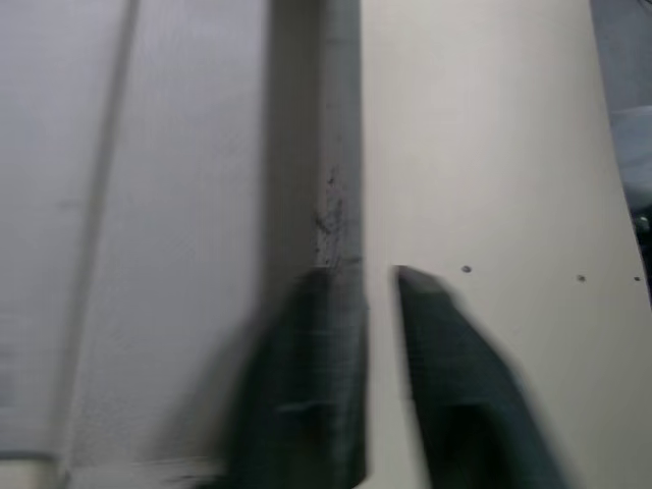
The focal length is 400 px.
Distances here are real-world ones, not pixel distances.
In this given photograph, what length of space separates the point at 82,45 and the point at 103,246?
6.7 centimetres

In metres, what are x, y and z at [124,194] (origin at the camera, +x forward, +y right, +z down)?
(0.113, -0.056, -0.015)

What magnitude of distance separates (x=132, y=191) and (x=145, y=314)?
0.038 meters

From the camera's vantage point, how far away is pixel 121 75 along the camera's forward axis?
123mm

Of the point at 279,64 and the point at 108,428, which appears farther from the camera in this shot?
the point at 279,64

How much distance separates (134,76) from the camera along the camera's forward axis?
123mm

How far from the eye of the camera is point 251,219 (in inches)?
4.53

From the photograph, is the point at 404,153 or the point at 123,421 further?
the point at 404,153

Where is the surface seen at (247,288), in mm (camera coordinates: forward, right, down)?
(108, -21, 11)

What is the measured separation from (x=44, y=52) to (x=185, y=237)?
0.077 meters

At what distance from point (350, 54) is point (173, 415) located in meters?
0.102

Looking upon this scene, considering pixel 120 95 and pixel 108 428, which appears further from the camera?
pixel 120 95

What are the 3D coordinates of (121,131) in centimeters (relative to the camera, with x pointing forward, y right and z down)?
(11.8, -6.0, -3.4)

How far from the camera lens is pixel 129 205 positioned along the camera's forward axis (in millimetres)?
112

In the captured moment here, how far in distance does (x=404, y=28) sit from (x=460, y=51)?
0.075 feet

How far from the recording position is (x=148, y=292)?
100 mm

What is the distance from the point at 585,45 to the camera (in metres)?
0.159

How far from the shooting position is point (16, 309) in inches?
4.01

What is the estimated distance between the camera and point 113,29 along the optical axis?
0.416ft

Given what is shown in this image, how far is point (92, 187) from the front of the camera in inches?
4.43
